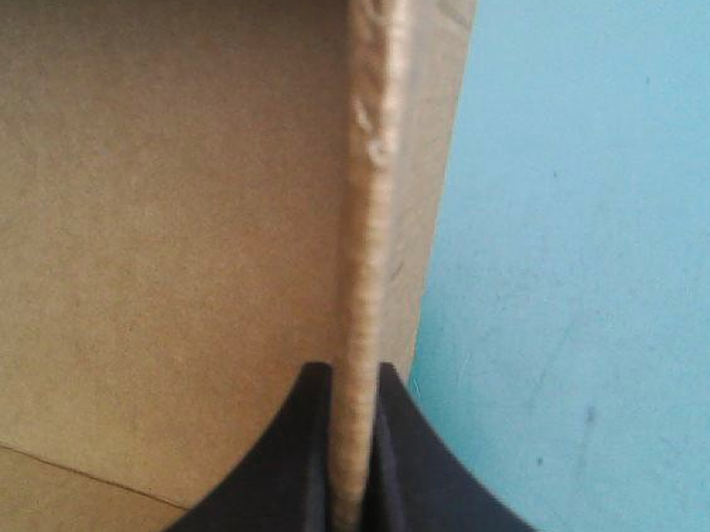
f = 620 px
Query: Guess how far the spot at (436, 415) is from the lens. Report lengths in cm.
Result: 35.9 cm
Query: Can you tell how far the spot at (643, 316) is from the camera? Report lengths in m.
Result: 0.365 m
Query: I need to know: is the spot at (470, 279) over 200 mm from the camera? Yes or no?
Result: yes
